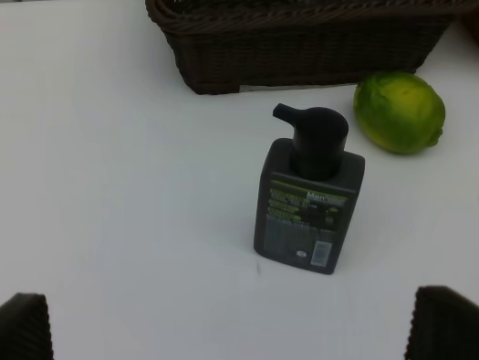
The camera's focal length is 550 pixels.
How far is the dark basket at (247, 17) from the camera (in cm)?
48.0
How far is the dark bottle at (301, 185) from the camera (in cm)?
34.2
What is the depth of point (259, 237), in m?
0.406
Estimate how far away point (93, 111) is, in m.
0.523
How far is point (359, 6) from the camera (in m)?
0.467
